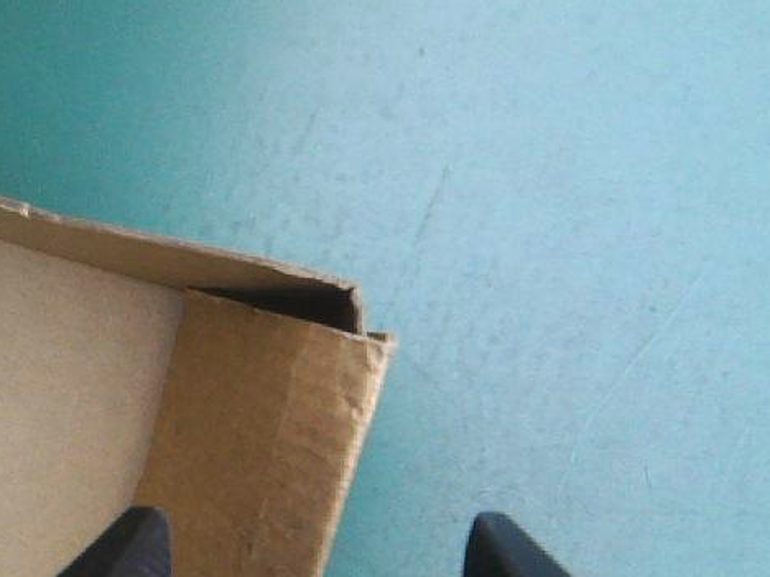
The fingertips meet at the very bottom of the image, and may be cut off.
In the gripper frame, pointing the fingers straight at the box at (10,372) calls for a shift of 9cm left and 2cm down.
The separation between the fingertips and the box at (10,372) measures 16cm.
